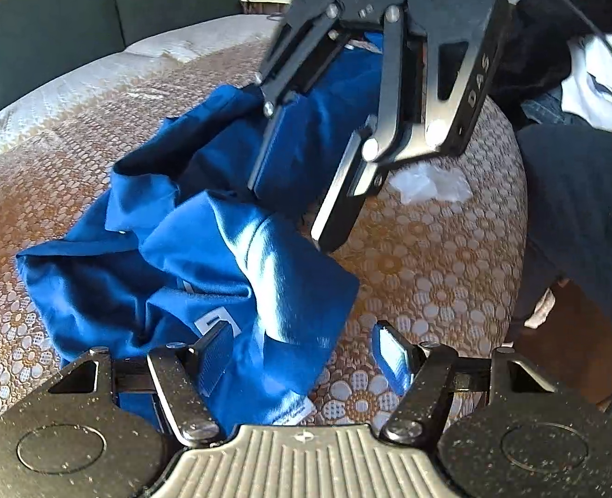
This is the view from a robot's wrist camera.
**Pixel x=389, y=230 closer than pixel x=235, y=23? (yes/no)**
Yes.

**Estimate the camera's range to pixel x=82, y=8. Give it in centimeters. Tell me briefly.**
About 88.6 cm from the camera.

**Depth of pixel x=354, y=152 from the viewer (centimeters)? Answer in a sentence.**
That's 12.9 cm.

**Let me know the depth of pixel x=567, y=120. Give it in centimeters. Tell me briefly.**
Roughly 45.1 cm from the viewpoint.

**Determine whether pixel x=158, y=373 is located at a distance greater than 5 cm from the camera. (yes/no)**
Yes.

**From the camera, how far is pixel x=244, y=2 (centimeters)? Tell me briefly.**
Maybe 134.6 cm.

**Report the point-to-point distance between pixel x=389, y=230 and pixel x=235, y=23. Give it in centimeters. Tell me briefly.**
Roughly 125.2 cm in a straight line.

